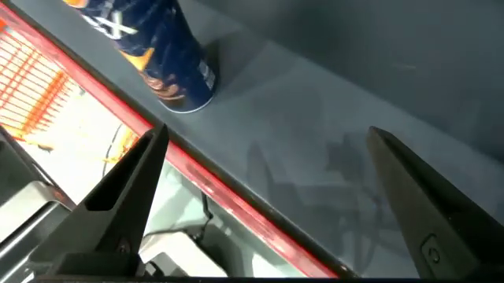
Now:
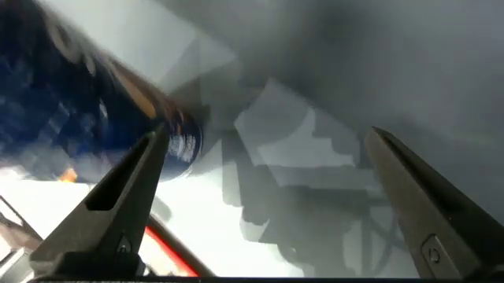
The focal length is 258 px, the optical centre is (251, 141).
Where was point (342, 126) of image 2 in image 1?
[311, 67]
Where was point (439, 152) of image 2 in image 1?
[382, 81]
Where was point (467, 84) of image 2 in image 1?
[402, 34]
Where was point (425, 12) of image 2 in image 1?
out of view
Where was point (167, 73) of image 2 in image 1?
hidden
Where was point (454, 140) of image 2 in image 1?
[394, 72]
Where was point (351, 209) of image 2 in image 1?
[318, 122]
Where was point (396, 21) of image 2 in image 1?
out of view
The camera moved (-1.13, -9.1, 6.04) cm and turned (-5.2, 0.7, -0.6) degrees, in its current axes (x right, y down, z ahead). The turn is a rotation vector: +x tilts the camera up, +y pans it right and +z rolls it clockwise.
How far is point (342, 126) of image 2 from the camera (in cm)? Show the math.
Match in image 1: (311, 67)
Lens distortion: small
With the camera's turn undone = (311, 67) rotated by (5.2, -0.7, 0.6) degrees = (310, 42)
Parallax in y = 42 - 126 = -84 px
Pixels from centre = 42 - 141 = -99 px
Depth = (focal length × move down - pixels from centre × move ahead) / parallax = (258 × (-9.1) - (-99) × 6.04) / (-84) = (-2347.8 - (-597.96)) / (-84) = -1749.84 / (-84) = 20.8 cm
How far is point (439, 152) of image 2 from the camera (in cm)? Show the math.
Match in image 1: (382, 81)
Lens distortion: small
With the camera's turn undone = (382, 81) rotated by (5.2, -0.7, 0.6) degrees = (382, 58)
Parallax in y = 58 - 152 = -94 px
Pixels from centre = 58 - 141 = -83 px
Depth = (focal length × move down - pixels from centre × move ahead) / parallax = (258 × (-9.1) - (-83) × 6.04) / (-94) = (-2347.8 - (-501.32)) / (-94) = -1846.48 / (-94) = 19.6 cm
